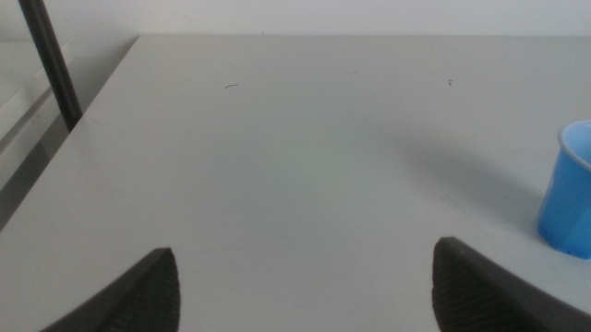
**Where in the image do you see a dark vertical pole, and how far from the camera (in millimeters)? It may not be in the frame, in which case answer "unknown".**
51,60, 392 millimetres

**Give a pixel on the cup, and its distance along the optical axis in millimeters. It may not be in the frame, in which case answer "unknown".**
568,192, 272 millimetres

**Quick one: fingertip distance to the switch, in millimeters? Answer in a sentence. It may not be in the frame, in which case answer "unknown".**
unknown

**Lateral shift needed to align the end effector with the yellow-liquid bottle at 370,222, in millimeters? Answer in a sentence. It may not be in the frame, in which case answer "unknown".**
unknown

